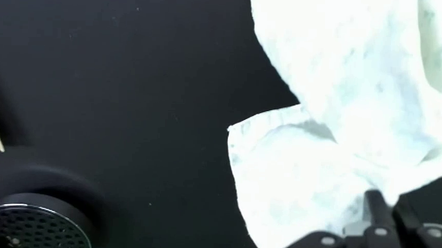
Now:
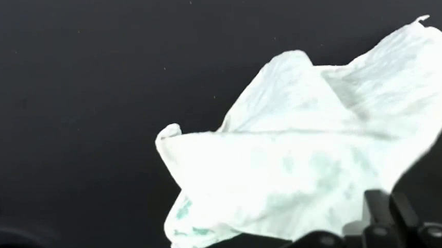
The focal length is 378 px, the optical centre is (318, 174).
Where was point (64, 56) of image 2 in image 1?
out of view
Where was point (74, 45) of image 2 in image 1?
out of view
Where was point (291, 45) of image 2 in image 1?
out of view
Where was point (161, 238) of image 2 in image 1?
hidden
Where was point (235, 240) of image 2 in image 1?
hidden
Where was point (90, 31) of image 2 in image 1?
out of view
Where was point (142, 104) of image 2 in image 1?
out of view
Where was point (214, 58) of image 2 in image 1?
out of view
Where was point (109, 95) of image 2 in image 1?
out of view
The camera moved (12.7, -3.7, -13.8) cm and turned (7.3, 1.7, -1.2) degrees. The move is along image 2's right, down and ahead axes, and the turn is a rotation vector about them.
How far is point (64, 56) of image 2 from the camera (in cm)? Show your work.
Match in image 1: out of view, so can't triangulate
Depth ≈ 37.7 cm
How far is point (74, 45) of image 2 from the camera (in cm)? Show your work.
Match in image 1: out of view, so can't triangulate
Depth ≈ 37.4 cm
